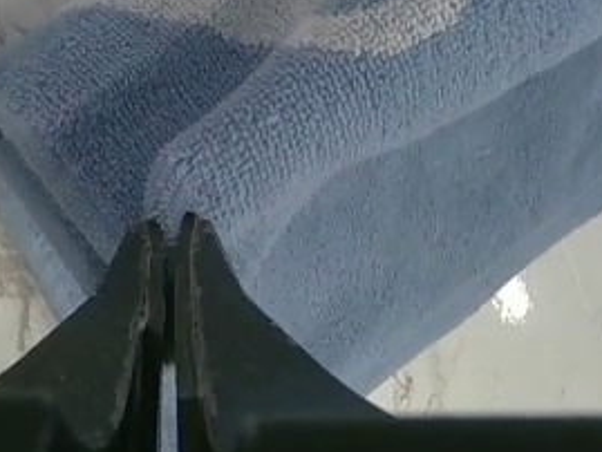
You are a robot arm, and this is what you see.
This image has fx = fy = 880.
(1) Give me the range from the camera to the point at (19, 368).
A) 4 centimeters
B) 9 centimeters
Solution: B
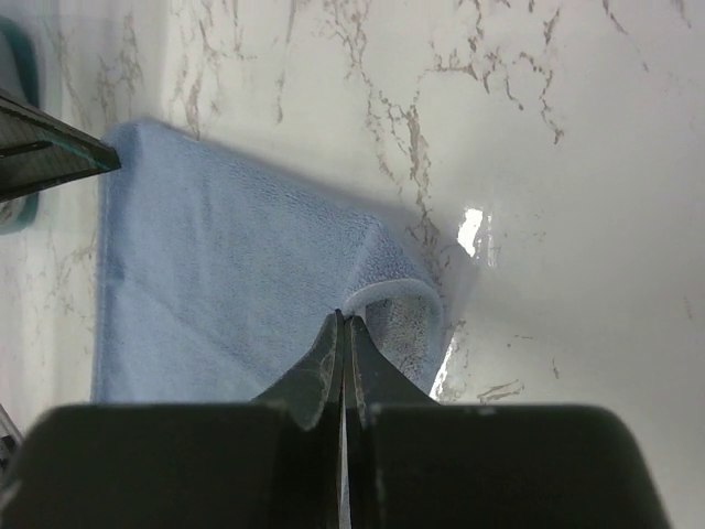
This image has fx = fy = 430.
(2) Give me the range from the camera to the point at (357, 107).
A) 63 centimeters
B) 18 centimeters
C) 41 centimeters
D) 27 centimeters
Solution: B
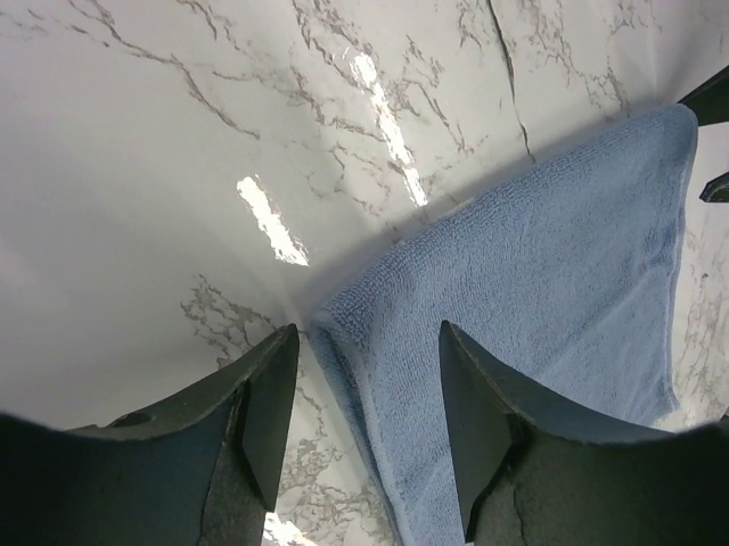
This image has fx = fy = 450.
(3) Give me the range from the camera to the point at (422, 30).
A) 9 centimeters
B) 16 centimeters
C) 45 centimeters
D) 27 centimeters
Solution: B
